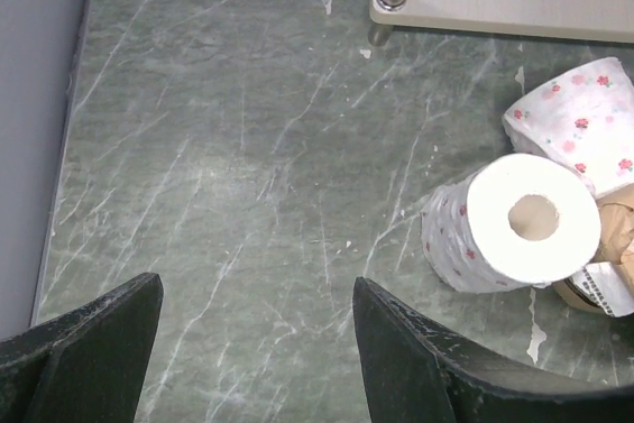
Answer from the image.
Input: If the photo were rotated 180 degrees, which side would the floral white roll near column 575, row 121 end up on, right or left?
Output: Left
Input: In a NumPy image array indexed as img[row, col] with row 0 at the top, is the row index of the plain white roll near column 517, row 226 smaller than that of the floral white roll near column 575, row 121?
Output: No
